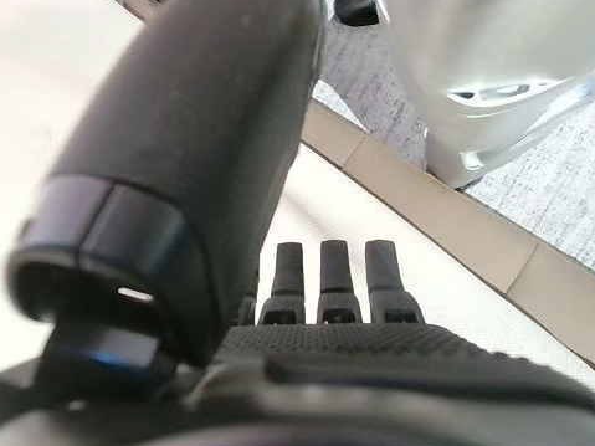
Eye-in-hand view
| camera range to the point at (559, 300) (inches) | 16.3 |
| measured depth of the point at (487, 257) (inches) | 16.7 |
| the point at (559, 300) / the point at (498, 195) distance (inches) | 10.5 |
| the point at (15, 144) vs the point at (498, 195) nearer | point at (15, 144) |
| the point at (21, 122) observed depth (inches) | 14.4 |
